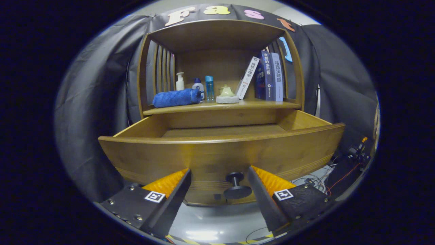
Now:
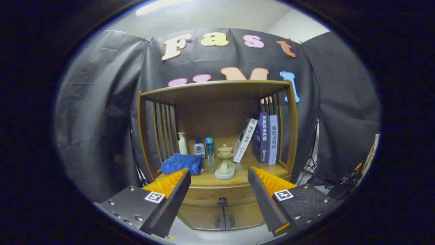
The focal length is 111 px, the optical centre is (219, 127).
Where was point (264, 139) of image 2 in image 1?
[268, 72]
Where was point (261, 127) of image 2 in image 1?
[264, 63]
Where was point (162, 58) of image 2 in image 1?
[165, 24]
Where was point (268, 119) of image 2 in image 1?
[270, 55]
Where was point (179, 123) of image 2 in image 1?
[178, 69]
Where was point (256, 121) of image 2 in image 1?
[258, 59]
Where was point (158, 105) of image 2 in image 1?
[161, 48]
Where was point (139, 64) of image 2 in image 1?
[142, 31]
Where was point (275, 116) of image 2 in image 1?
[276, 54]
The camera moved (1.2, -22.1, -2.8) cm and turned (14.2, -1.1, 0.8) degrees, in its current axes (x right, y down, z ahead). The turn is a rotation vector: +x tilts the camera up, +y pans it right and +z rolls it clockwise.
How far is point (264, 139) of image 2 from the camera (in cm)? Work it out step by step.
Same point in image 1: (268, 72)
Lens distortion: too large to triangulate
Depth ~ 46.5 cm
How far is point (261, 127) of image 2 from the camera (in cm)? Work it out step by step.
Same point in image 1: (264, 63)
Lens distortion: too large to triangulate
Depth ~ 46.5 cm
